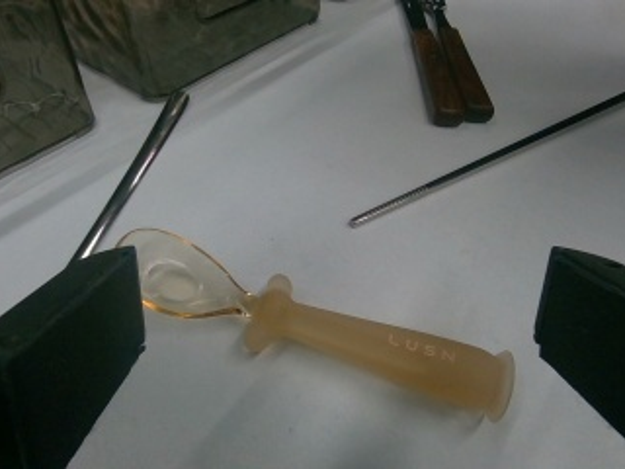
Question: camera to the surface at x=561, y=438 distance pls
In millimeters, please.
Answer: 130 millimeters

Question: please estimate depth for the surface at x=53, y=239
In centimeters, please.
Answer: 16.0 centimeters

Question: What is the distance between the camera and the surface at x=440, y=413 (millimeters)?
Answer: 132 millimeters

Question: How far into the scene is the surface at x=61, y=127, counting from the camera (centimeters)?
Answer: 18.9 centimeters

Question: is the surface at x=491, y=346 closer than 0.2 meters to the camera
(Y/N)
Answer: Y

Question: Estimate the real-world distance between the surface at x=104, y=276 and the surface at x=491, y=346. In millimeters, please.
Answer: 128 millimeters

